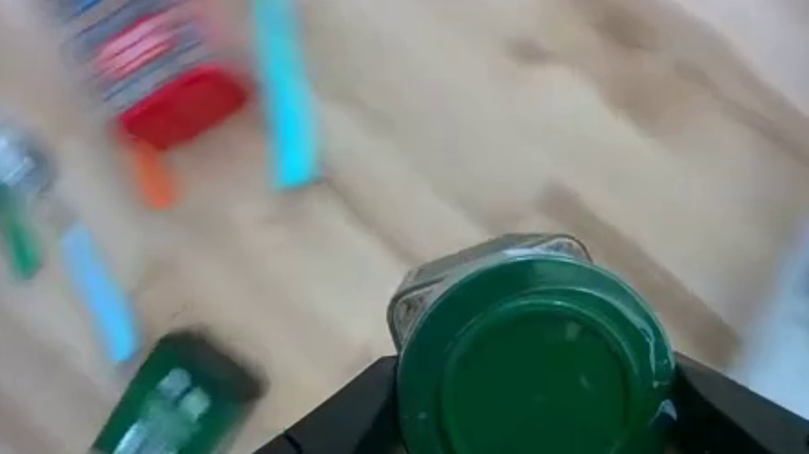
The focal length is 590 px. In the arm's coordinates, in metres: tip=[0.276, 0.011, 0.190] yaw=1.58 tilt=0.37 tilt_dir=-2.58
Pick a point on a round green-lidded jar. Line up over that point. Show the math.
Round green-lidded jar: at (530, 338)
Going straight down, the gripper lands at: (543, 388)
Gap right in the picture ≈ 0.000 m
Gap up in the picture ≈ 0.012 m
Picture right, in the arm's axes = (cos(yaw), sin(yaw)) = (cos(1.58), sin(1.58)) = (-0.009, 1.000)
Picture up, in the arm's axes = (-sin(yaw), cos(yaw)) = (-1.000, -0.009)
Move = gap right × picture right + gap up × picture up = 0.000 × (-0.009, 1.000) + 0.012 × (-1.000, -0.009) = (-0.012, 0.000) m
New position = tip + move = (0.276, 0.011) + (-0.012, 0.000) = (0.264, 0.011) m
Length of the move = √((-0.012)² + 0.000²) = 0.012 m
Lined up before the move (within 0.02 m)? 0.012 < 0.02, so yes
